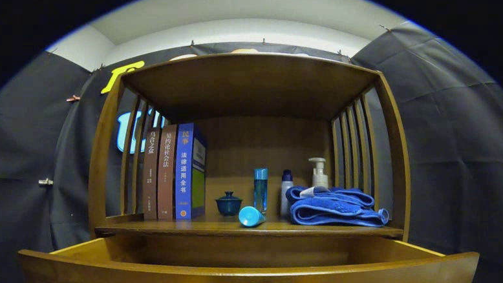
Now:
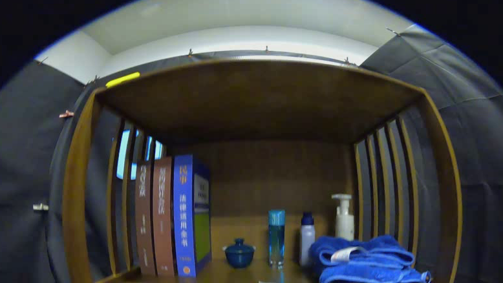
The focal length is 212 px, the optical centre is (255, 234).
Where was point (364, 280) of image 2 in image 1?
[327, 210]
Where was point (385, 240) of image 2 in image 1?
[350, 189]
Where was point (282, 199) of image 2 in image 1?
[268, 163]
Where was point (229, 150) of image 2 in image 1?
[224, 124]
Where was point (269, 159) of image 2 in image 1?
[257, 131]
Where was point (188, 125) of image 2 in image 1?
[191, 101]
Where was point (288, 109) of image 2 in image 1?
[271, 89]
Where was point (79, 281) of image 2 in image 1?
[96, 209]
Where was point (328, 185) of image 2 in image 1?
[308, 152]
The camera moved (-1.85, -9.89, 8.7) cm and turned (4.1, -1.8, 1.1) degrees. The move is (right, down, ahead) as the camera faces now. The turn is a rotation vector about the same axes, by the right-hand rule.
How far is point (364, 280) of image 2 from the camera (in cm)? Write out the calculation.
Match in image 1: (327, 210)
Lens distortion: too large to triangulate
Depth ~ 25.7 cm
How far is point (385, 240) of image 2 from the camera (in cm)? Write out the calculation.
Match in image 1: (350, 189)
Lens distortion: too large to triangulate
Depth ~ 35.7 cm
